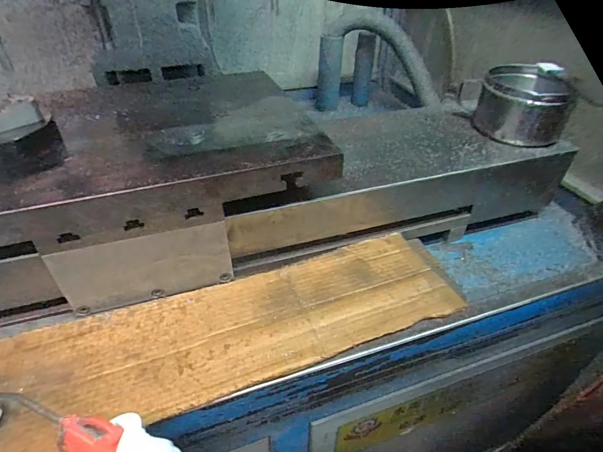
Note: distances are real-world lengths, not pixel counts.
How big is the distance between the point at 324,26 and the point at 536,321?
34.15 inches

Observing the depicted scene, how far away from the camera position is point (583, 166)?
2.141ft

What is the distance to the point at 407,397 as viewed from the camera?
1.683ft

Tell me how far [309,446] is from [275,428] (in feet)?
0.313

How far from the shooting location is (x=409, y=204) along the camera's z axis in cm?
53.0

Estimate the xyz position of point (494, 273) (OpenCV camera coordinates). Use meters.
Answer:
(0.297, 0.072, 0.572)

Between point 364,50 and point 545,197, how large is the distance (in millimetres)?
604

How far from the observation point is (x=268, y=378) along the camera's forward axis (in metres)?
0.363

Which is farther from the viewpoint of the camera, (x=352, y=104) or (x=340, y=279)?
(x=352, y=104)

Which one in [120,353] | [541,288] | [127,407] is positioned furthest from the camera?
[541,288]

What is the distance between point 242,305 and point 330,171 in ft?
0.614

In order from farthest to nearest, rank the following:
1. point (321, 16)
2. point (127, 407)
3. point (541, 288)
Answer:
point (321, 16) → point (541, 288) → point (127, 407)

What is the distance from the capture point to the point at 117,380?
0.365 m

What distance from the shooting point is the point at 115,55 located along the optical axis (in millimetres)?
711

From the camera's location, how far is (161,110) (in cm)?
50.3

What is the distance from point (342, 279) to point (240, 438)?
216mm

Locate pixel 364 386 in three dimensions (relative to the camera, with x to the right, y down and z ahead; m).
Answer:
(0.076, 0.192, 0.447)

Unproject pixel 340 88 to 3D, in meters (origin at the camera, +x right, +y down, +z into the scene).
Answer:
(0.112, -0.395, 1.072)

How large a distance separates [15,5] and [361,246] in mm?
861

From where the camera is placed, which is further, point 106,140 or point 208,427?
point 106,140

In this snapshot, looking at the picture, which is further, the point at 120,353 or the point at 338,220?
the point at 338,220

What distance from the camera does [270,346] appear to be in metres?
0.394

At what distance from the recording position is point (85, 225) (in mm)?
360
